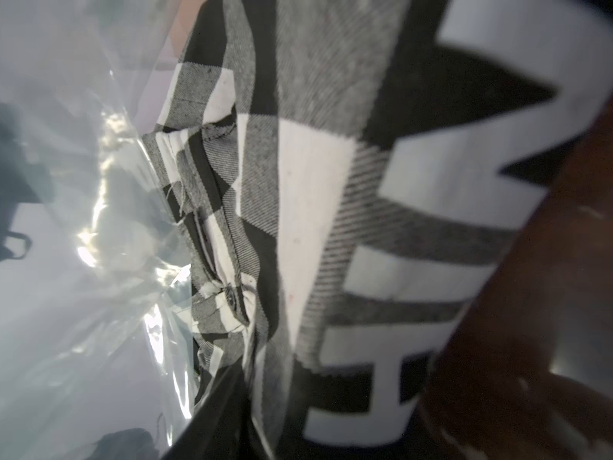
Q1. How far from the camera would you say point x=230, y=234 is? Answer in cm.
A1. about 12.0 cm

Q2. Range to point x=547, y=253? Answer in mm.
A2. about 67 mm

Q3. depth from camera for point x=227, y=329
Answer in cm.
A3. about 15.9 cm

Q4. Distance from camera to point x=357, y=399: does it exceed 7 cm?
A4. no

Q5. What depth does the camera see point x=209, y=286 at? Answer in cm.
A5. about 16.5 cm

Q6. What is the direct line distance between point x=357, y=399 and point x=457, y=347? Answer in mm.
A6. about 41 mm

